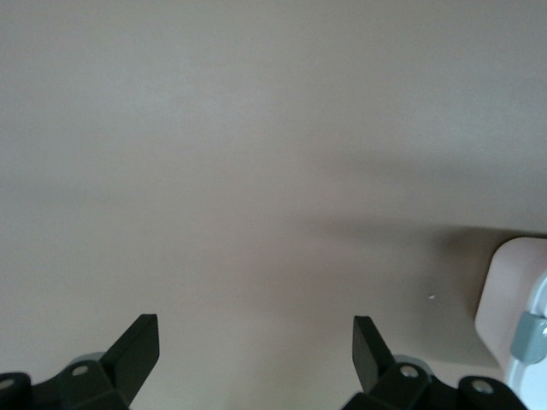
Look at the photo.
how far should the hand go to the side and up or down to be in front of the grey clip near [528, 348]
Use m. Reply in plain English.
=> The offset is 0.32 m right and 0.13 m down.
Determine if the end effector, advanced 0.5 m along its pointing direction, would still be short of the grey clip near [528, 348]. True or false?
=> false
